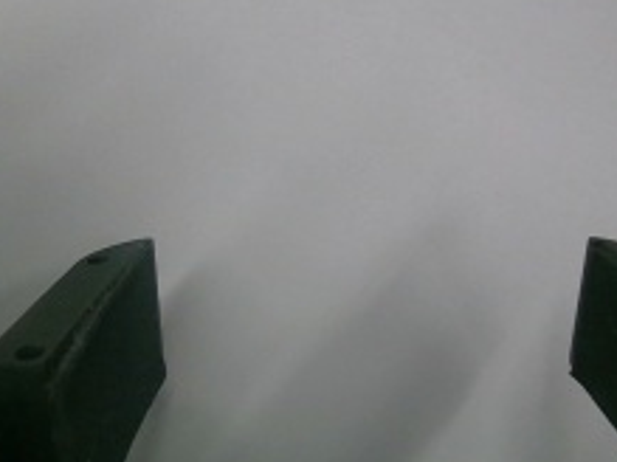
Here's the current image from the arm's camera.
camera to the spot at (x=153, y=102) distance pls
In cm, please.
The camera is 13.1 centimeters from the spot at (x=153, y=102).
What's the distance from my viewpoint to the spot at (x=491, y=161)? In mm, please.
Looks like 141 millimeters.
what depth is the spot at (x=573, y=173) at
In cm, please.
It's roughly 14.4 centimeters from the lens.
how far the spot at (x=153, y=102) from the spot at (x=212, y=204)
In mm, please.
Best guess: 27 millimeters.
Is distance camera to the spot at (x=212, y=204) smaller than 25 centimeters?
Yes
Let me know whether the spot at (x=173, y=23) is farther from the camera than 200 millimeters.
No
